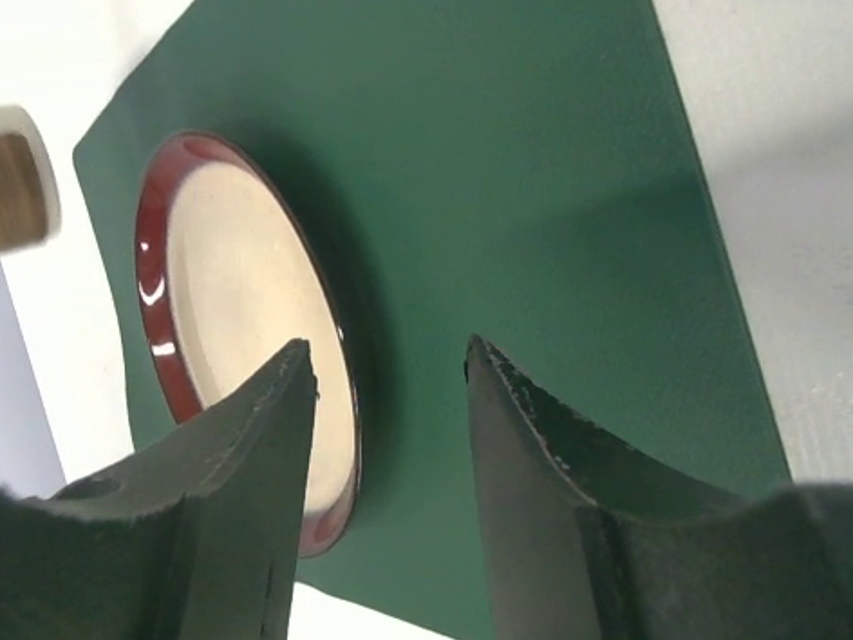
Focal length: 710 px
### The placemat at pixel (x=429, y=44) and the plate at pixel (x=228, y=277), which one is more close to the robot fingers?
The placemat

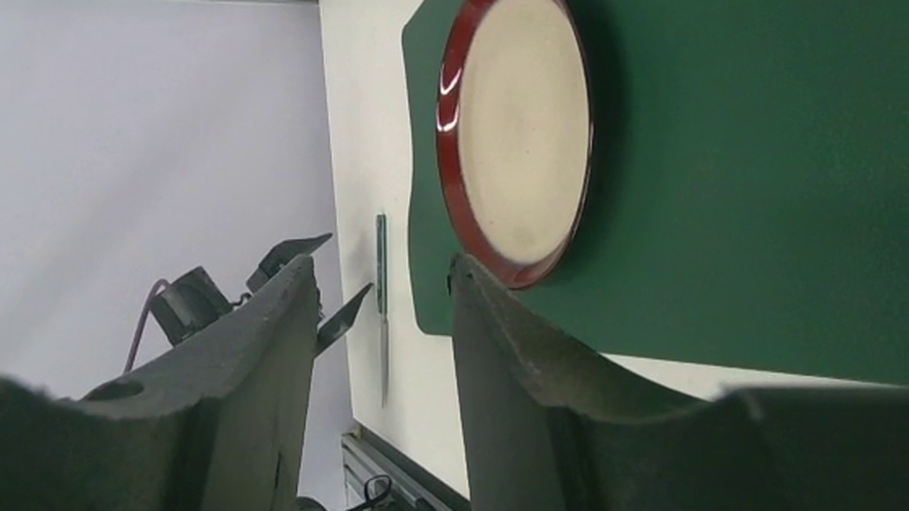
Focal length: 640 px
### The plate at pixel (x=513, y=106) and the placemat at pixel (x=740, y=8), which one is more close to the robot fingers?
The placemat

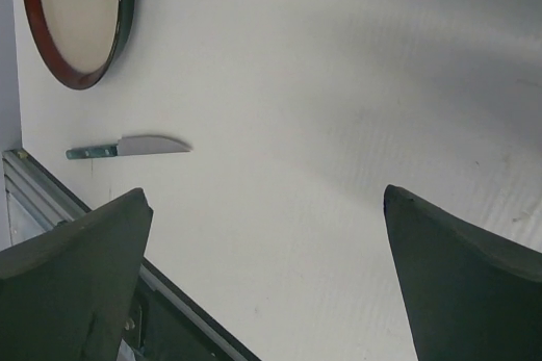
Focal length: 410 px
### The knife and the green marbled handle, which one is more close to the robot fingers?
The knife

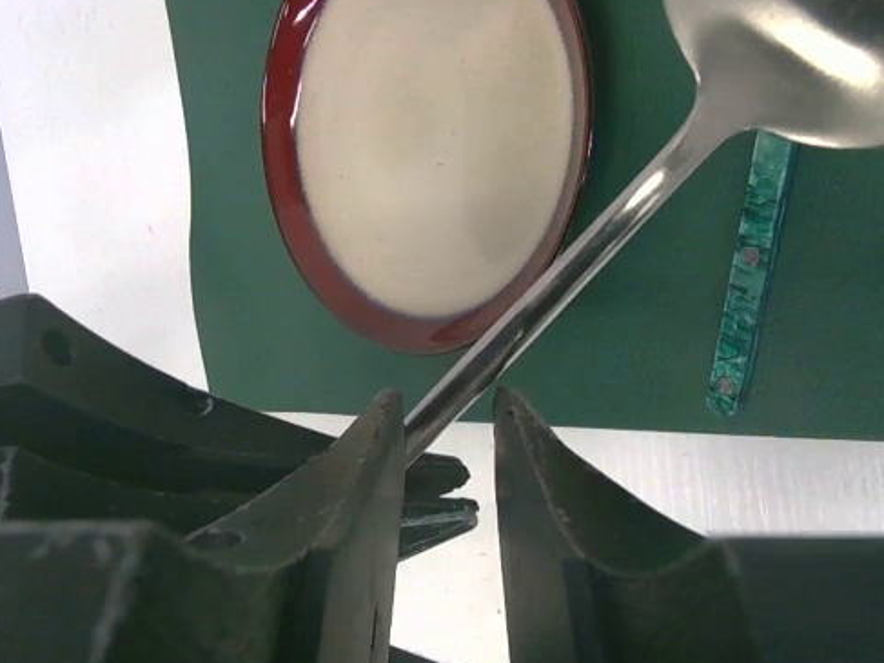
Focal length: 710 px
### The plate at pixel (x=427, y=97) and the spoon, which one is more close to the robot fingers?
The spoon

